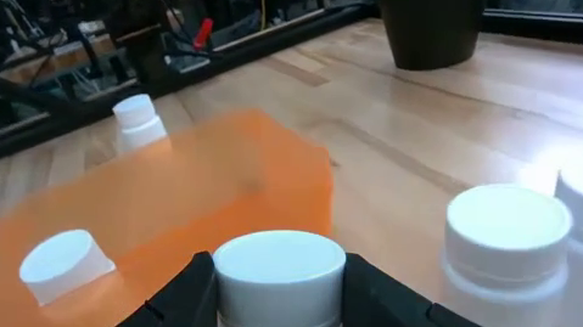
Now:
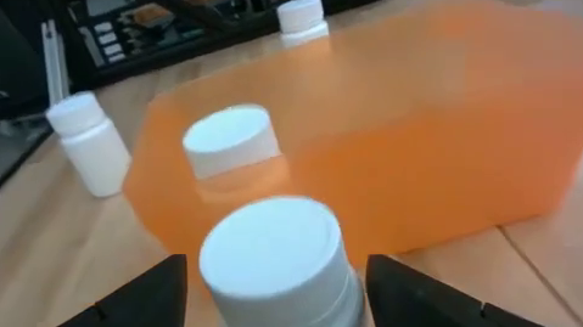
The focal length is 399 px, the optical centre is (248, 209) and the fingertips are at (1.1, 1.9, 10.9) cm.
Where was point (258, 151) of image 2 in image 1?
[90, 271]
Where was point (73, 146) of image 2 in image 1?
out of view
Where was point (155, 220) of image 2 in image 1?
out of view
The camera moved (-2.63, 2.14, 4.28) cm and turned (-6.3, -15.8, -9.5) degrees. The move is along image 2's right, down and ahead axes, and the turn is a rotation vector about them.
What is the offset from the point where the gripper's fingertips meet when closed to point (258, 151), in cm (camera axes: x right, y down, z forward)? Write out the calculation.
Match in image 1: (90, 271)
Lens distortion: small
Without the rotation = (90, 271) rotated by (6.3, 15.8, 9.5) degrees = (204, 208)
Disparity in y = 208 − 151 = 57 px
Pixels from centre = 208 − 209 = -1 px
Depth = (focal length × move down − pixels from centre × move ahead) ÷ disparity = (399 × 2.14 − (-1) × 4.28) ÷ 57 = (853.86 − (-4.28)) ÷ 57 = 858.14 ÷ 57 = 15.1 cm
Right of the camera = (x − centre x) × depth ÷ focal length = (258 − 248) × 15.1 ÷ 399 = 0.4 cm
Down from the camera = (y − centre y) × depth ÷ focal length = (151 − 209) × 15.1 ÷ 399 = -2.2 cm
From the fingertips = (right, down, depth) − fingertips = (0.4, -2.2, 15.1) − (1.1, 1.9, 10.9) = (-0.7, -4.1, 4.2) cm
Would the fingertips close on that exact spot? no
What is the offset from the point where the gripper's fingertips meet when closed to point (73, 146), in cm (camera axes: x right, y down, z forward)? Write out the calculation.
Match in image 1: out of view, so can't triangulate
Depth ≈ 27.5 cm
Right of the camera = (x − centre x) × depth ÷ focal length = (73 − 248) × 27.5 ÷ 399 = -12.1 cm
Down from the camera = (y − centre y) × depth ÷ focal length = (146 − 209) × 27.5 ÷ 399 = -4.3 cm
From the fingertips = (right, down, depth) − fingertips = (-12.1, -4.3, 27.5) − (1.1, 1.9, 10.9) = (-13.2, -6.2, 16.6) cm
Would the fingertips close on that exact spot? no
